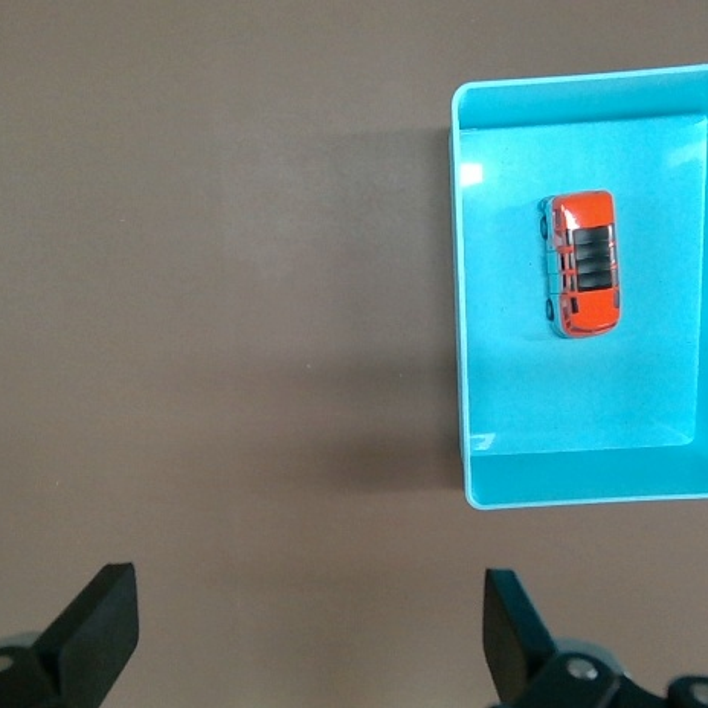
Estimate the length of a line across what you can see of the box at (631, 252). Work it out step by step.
Actual size ≈ 31.7 cm
Endpoints: (624, 73), (642, 499)
Size in the image = sqrt((642 - 624)^2 + (499 - 73)^2) = 426 px
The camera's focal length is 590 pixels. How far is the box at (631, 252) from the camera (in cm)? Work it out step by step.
Depth = focal length * actual size / size in the image = 590 * 31.7 / 426 = 43.9 cm
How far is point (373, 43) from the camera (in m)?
0.502
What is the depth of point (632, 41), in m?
0.493
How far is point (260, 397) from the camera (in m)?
0.559
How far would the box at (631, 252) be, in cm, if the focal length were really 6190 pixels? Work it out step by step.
Depth = focal length * actual size / size in the image = 6190 * 31.7 / 426 = 460.6 cm
